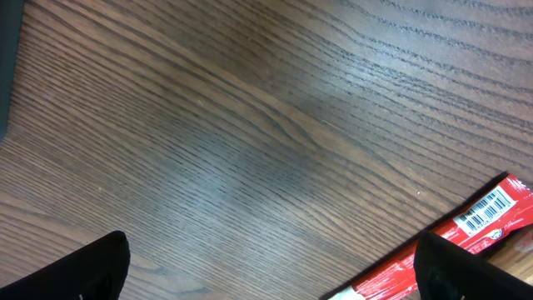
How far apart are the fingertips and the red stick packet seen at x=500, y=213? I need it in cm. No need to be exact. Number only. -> 16
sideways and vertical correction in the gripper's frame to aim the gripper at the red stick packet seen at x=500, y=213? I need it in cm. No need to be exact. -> right by 15, down by 4
